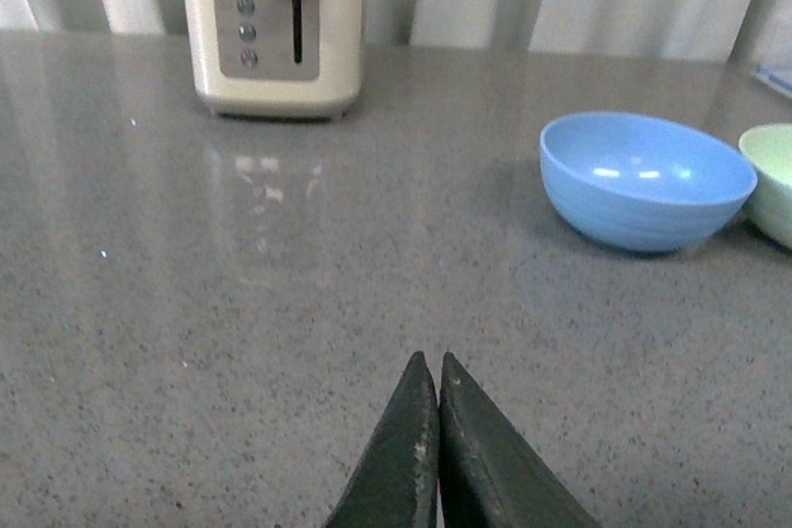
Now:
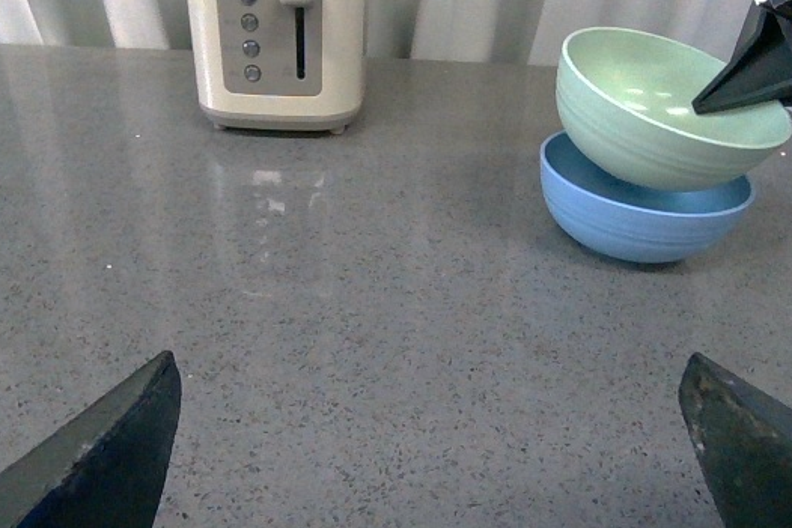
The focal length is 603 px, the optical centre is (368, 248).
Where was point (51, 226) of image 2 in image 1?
[46, 213]
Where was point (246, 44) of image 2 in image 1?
[242, 28]
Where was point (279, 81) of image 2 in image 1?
[276, 67]
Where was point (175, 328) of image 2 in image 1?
[170, 316]
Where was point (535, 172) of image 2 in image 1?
[534, 159]
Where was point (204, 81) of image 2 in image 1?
[200, 67]
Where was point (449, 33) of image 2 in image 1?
[449, 20]
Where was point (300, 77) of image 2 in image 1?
[297, 62]
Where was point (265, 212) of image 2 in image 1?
[262, 200]
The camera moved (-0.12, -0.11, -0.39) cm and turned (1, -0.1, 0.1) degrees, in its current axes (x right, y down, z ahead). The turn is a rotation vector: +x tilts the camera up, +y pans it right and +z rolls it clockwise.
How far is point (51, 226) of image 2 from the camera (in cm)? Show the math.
In image 1: (46, 213)
Lens distortion: small
Corrected for the turn = (46, 213) rotated by (-1, 0.1, -0.1) degrees = (48, 224)
Parallax in x = 48 - 51 = -3 px, too small to triangulate
Depth ≈ 41.1 cm
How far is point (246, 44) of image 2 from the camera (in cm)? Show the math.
In image 1: (242, 28)
Lens distortion: small
Corrected for the turn = (242, 28) rotated by (-1, 0.1, -0.1) degrees = (244, 40)
Parallax in y = 40 - 44 = -4 px, too small to triangulate
Depth ≈ 49.1 cm
